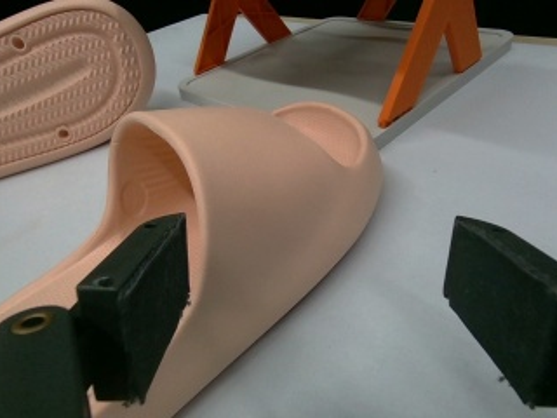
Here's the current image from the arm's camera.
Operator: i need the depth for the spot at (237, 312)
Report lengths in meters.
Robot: 0.142 meters.
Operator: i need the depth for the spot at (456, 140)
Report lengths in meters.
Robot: 0.259 meters.
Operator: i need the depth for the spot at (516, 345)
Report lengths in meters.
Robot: 0.075 meters.
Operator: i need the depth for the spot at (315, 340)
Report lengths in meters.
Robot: 0.161 meters.
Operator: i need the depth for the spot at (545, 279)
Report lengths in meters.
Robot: 0.068 meters.
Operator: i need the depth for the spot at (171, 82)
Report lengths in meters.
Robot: 0.443 meters.
